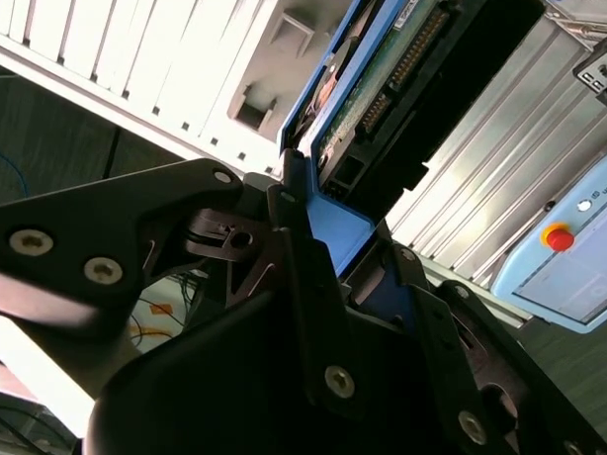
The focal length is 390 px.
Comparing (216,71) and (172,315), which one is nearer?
(216,71)

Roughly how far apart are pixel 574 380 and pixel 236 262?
248.6 centimetres

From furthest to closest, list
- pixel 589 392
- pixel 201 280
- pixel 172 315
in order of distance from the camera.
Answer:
pixel 589 392 > pixel 172 315 > pixel 201 280

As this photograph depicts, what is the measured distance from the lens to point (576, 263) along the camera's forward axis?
54.7 centimetres

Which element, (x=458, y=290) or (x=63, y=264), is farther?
(x=458, y=290)

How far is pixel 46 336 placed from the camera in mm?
66

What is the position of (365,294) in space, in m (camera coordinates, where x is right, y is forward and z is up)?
(0.020, 0.131, -0.022)

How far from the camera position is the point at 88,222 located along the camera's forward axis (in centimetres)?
7.7

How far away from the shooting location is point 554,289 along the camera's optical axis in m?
0.574

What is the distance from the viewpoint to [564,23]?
39.9 cm

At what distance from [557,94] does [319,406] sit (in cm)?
53.5

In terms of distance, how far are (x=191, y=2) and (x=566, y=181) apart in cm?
52.2

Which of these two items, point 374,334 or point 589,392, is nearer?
point 374,334

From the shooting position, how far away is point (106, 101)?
0.480 metres

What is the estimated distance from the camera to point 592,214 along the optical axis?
19.64 inches

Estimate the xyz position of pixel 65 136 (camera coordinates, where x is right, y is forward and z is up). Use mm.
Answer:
(-842, 1359, 320)

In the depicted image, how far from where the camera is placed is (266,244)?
0.345 ft

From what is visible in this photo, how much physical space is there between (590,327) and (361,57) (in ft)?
2.254

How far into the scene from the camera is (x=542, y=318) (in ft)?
2.059

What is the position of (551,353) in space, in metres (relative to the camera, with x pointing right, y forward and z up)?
(1.205, 1.908, -0.614)

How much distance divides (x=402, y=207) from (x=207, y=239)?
1.547ft

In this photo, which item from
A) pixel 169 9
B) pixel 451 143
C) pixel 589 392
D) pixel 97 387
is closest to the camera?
pixel 97 387

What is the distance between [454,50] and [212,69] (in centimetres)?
40.1
